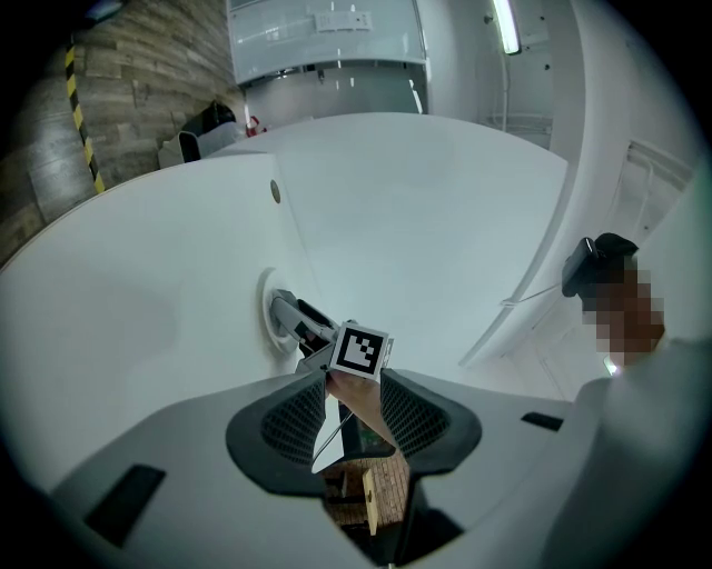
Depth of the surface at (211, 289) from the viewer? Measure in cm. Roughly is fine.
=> 17 cm
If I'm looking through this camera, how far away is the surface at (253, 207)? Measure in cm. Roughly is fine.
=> 29 cm
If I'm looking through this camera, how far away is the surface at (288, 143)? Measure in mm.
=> 375 mm
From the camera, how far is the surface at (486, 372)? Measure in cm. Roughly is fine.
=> 187 cm
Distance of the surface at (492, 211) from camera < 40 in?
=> yes
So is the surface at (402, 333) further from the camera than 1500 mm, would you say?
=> no
